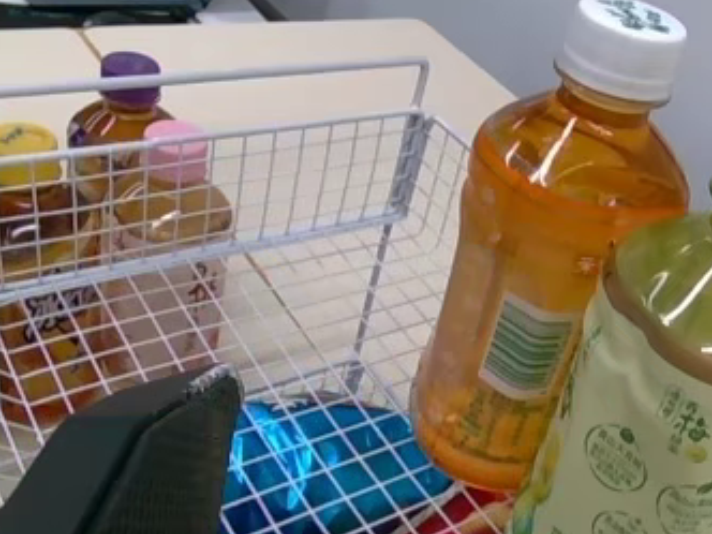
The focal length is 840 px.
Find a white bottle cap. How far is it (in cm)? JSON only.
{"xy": [625, 41], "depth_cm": 19.5}
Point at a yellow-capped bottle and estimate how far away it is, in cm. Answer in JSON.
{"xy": [683, 427], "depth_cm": 17.2}
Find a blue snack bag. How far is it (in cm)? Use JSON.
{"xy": [324, 475], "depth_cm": 33.2}
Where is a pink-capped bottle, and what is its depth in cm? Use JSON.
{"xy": [168, 211], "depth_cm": 38.6}
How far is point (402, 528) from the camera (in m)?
0.346
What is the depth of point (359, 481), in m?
0.339
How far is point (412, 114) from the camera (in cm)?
34.9
